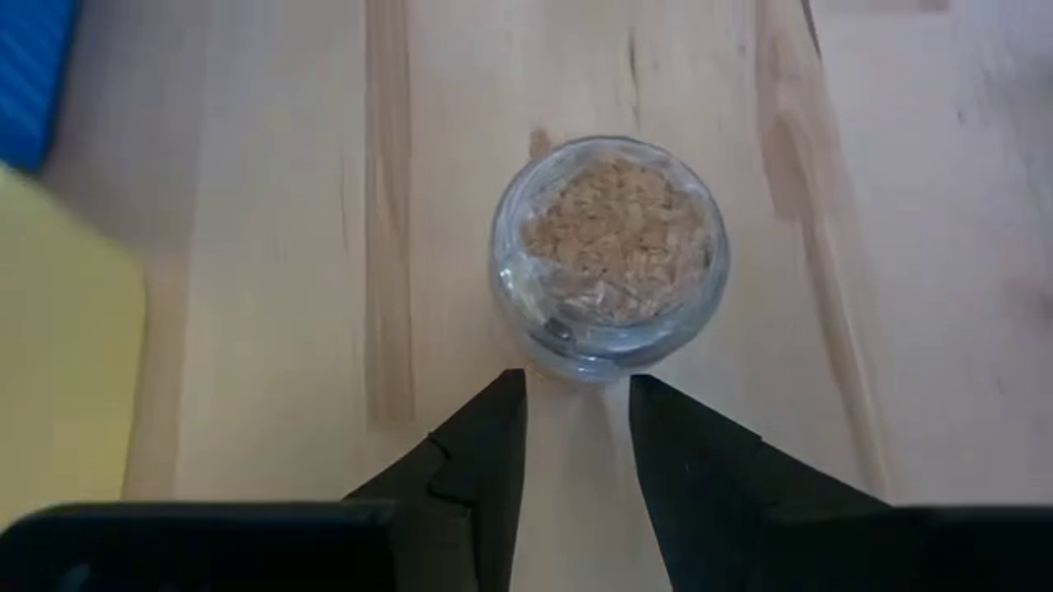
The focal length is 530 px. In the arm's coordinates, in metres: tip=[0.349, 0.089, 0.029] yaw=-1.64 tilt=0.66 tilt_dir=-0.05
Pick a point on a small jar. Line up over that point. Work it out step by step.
Small jar: pixel (589, 347)
Going straight down, the gripper lands at: (574, 405)
Offset right in the image ≈ 0.001 m
Offset up in the image ≈ 0.008 m
Image right, in the arm's axes = (cos(yaw), sin(yaw)) = (cos(-1.64), sin(-1.64)) = (-0.069, -0.998)
Image up, in the arm's axes = (-sin(yaw), cos(yaw)) = (0.998, -0.069)
Move = offset right × image right + offset up × image up = 0.001 × (-0.069, -0.998) + 0.008 × (0.998, -0.069) = (0.008, -0.002) m
New position = tip + move = (0.349, 0.089) + (0.008, -0.002) = (0.357, 0.087) m
Distance to move = √(0.008² + (-0.002)²) = 0.008 m
Lined up to begin with (within 0.02 m)? 0.008 < 0.02, so yes
